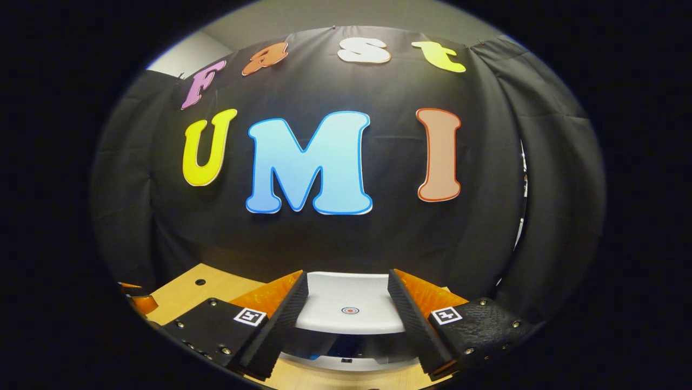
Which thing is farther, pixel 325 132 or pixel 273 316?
pixel 325 132

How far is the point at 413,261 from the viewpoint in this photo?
49.8 centimetres

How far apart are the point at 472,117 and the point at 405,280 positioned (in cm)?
60.6

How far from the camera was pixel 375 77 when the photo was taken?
400mm

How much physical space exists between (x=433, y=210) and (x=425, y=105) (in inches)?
14.24

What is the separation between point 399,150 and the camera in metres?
0.424

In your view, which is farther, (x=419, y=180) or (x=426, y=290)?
(x=419, y=180)

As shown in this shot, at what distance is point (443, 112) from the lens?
40.2cm

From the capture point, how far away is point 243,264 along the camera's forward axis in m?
0.511

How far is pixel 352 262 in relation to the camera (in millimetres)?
479

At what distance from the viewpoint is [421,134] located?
16.41 inches

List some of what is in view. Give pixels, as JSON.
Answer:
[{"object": "lid", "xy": [348, 309]}]

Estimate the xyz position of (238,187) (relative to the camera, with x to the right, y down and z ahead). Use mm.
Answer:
(-335, -44, 457)

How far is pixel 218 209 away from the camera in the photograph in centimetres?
47.3

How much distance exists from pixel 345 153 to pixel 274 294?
0.388 m

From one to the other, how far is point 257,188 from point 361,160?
0.992ft

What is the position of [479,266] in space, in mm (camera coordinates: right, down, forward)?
(494, 279, 456)

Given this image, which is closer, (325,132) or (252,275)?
(325,132)
